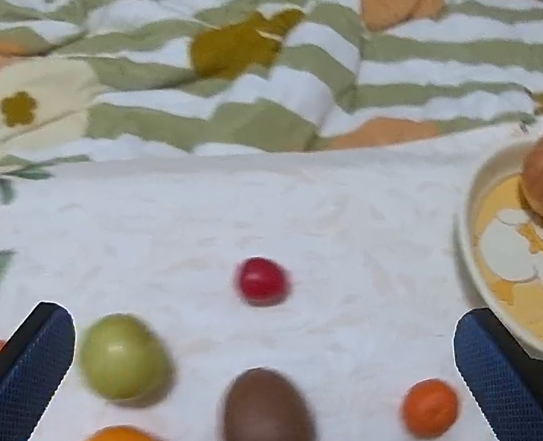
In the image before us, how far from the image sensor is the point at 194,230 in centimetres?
34.4

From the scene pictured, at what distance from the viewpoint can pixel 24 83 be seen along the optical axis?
0.665 metres

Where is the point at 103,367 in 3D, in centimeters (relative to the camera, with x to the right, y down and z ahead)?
(-9.6, 8.6, 24.2)

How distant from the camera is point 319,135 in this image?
2.020 ft

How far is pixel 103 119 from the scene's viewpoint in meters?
0.671

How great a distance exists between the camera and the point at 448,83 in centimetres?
69.8

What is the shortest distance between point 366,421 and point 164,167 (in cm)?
25.9

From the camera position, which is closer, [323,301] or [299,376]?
[299,376]

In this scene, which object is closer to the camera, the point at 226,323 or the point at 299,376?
the point at 299,376

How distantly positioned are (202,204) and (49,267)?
0.132 metres

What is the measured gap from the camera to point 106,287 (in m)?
0.318

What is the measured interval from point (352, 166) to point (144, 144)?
354 mm

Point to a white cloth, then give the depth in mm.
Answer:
(196, 229), 344 mm

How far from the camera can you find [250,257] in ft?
1.084

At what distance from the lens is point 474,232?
325 millimetres

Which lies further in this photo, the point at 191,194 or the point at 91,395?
the point at 191,194

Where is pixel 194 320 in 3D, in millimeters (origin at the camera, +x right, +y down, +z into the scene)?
(-52, 69, 305)

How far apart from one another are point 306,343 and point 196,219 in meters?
0.127
